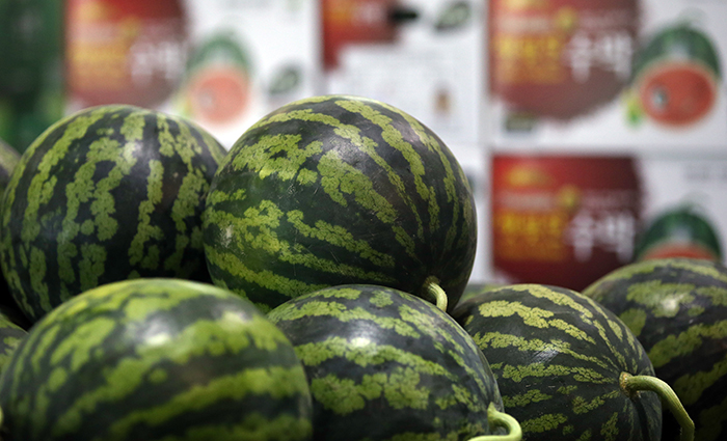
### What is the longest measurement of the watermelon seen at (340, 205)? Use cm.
about 25.0cm

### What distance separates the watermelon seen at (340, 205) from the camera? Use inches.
about 35.1in

